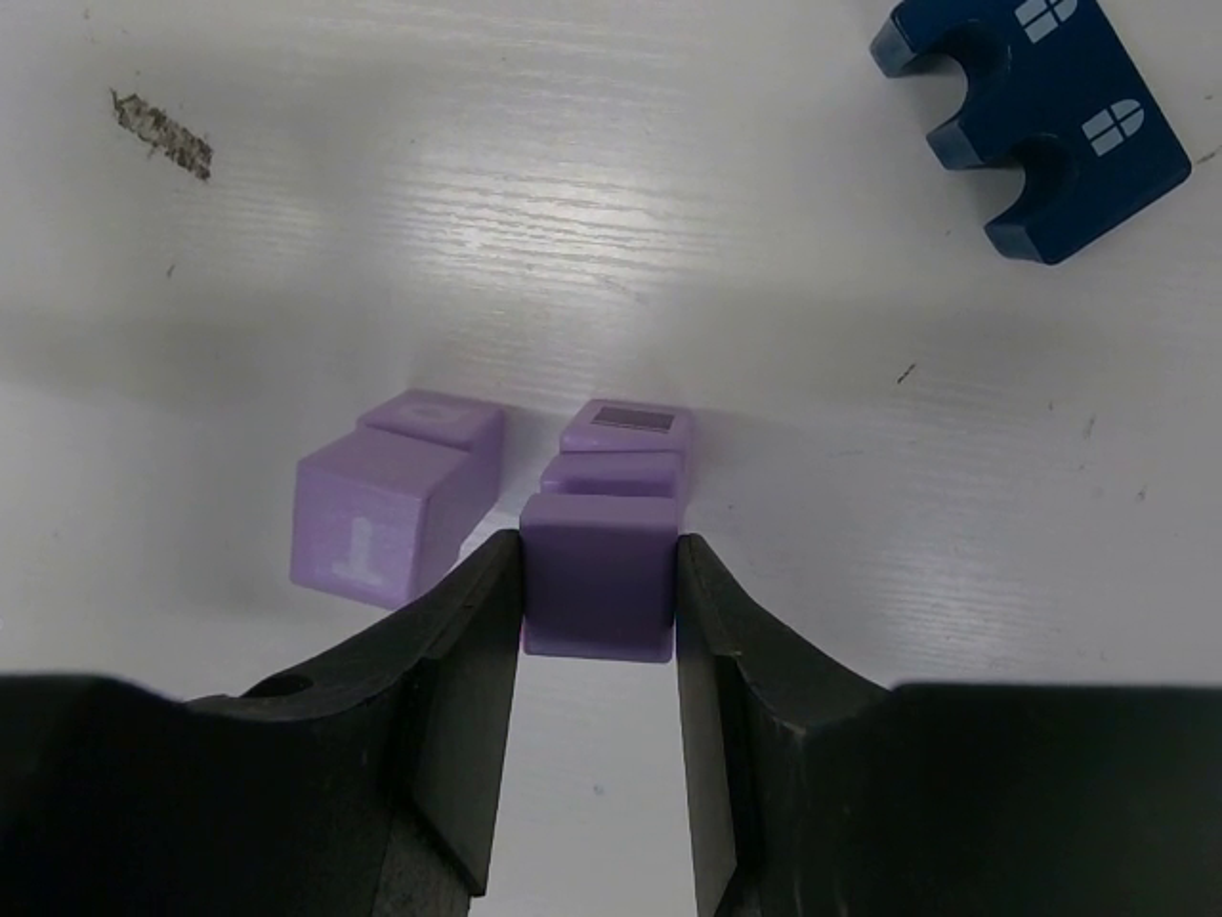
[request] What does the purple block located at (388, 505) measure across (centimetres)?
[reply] 3.9cm.
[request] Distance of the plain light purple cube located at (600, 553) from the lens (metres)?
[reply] 0.140m.
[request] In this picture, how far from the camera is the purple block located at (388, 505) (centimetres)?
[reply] 15.4cm.
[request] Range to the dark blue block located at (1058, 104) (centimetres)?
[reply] 14.0cm.
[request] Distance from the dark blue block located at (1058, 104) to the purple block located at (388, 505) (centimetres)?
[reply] 15.2cm.
